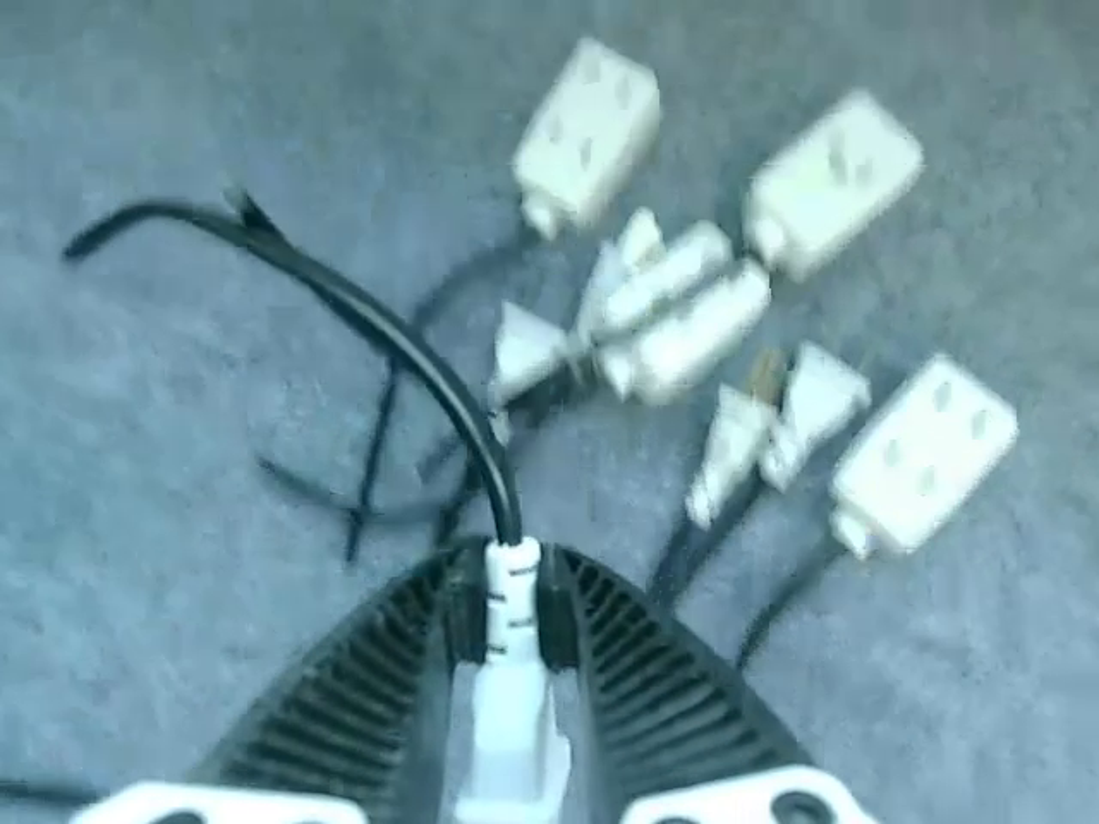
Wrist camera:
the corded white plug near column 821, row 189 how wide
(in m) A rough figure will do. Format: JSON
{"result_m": 0.03}
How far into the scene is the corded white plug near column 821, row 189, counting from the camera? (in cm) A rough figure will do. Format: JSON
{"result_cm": 24}
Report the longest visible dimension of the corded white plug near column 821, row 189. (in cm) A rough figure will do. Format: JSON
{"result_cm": 6}
